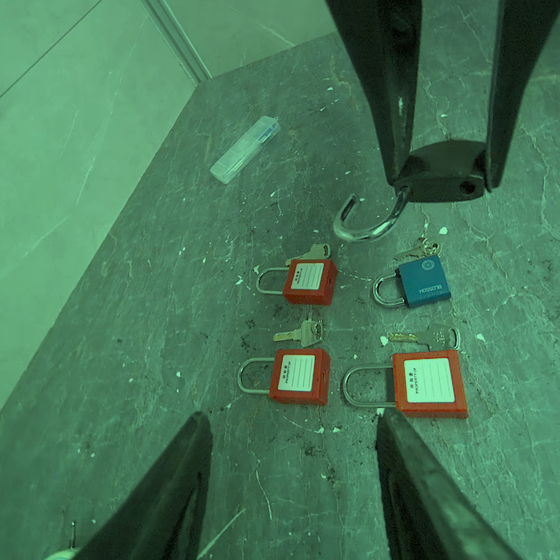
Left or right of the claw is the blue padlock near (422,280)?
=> Right.
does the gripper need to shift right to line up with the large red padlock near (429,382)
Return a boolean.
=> True
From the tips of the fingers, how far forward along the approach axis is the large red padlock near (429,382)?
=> Roughly 10.6 cm.
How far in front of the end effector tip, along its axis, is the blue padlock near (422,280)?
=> Roughly 17.8 cm.
